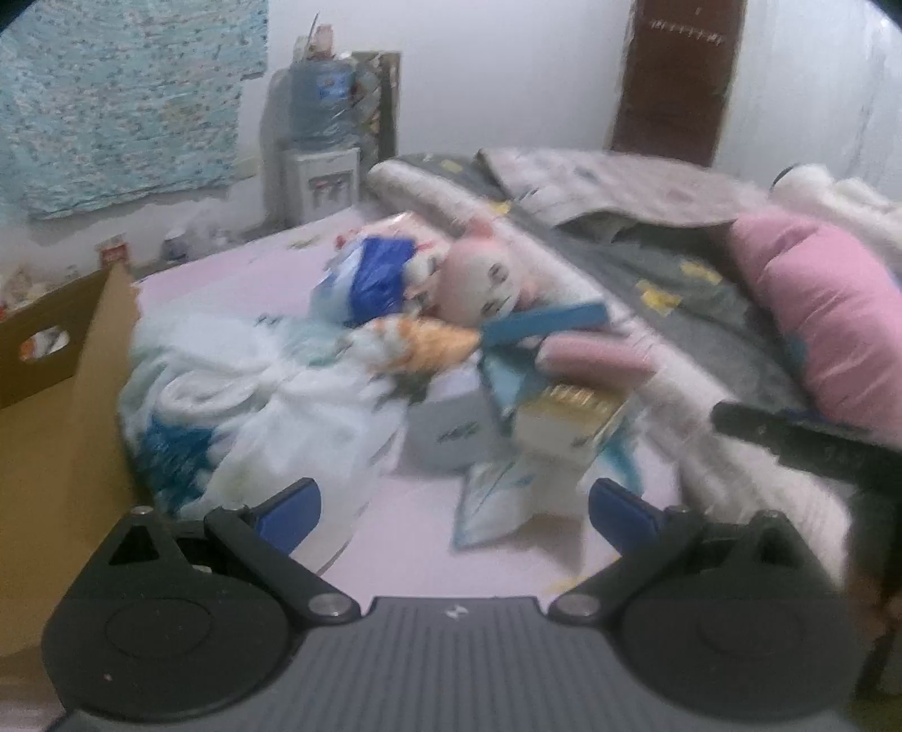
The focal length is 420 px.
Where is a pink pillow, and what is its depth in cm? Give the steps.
Location: (602, 362)
Endpoints: (593, 387), (598, 334)
Size in pixels = √((598 − 593)² + (387 − 334)²) = 53 px
Actual size ≈ 3.7 cm
Depth = focal length × actual size ÷ size in pixels = 420 × 3.7 ÷ 53 = 29.3 cm
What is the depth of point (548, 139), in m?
2.15
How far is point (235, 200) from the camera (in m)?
1.53
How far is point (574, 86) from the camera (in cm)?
197.4
